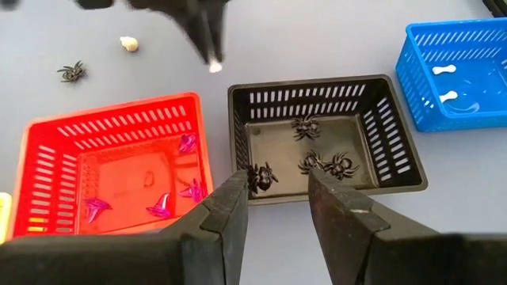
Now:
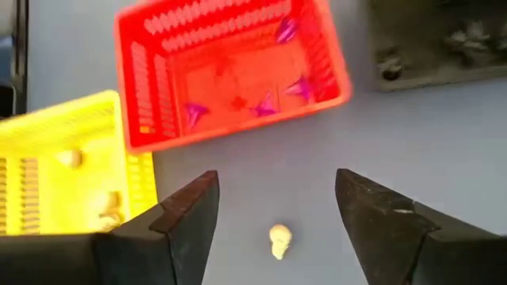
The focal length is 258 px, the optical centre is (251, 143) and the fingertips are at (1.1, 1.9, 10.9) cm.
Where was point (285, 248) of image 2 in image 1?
out of view
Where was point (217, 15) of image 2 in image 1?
[129, 127]
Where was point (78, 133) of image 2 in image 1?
out of view
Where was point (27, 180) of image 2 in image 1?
out of view
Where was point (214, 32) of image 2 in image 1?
[127, 137]
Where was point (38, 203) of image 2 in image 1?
out of view
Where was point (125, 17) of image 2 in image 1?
[39, 123]
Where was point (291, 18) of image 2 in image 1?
[191, 134]
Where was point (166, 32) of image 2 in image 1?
[81, 135]
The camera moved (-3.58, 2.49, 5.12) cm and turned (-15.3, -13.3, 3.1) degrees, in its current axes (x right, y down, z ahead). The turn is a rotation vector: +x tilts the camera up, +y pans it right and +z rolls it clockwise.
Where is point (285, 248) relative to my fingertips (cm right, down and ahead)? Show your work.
Match in image 1: out of view, so can't triangulate
Depth ≈ 19.2 cm
Right of the camera = (x - centre x) × depth / focal length = (285 - 251) × 19.2 / 258 = 2.5 cm
Down from the camera = (y - centre y) × depth / focal length = (248 - 143) × 19.2 / 258 = 7.8 cm
From the fingertips = (right, down, depth) - fingertips = (2.5, 7.8, 19.2) - (1.1, 1.9, 10.9) = (1.4, 5.9, 8.3) cm
Would the fingertips close on that exact spot? no
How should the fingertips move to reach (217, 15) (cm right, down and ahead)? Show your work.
Match in image 1: (129, 127)
Lens distortion: small
Corrected for the turn = (129, 127) rotated by (15.3, 13.3, -3.1) degrees = (190, 64)
Parallax in y = 64 - 15 = 49 px
Pixels from centre = 64 - 143 = -79 px
Depth = (focal length × move down - pixels from centre × move ahead) / parallax = (258 × 2.49 - (-79) × 5.12) / 49 = (642.42 - (-404.48)) / 49 = 1046.9 / 49 = 21.4 cm
Right of the camera = (x - centre x) × depth / focal length = (217 - 251) × 21.4 / 258 = -2.8 cm
Down from the camera = (y - centre y) × depth / focal length = (15 - 143) × 21.4 / 258 = -10.6 cm
From the fingertips = (right, down, depth) - fingertips = (-2.8, -10.6, 21.4) - (1.1, 1.9, 10.9) = (-3.9, -12.5, 10.5) cm
Would the fingertips close on that exact spot? no
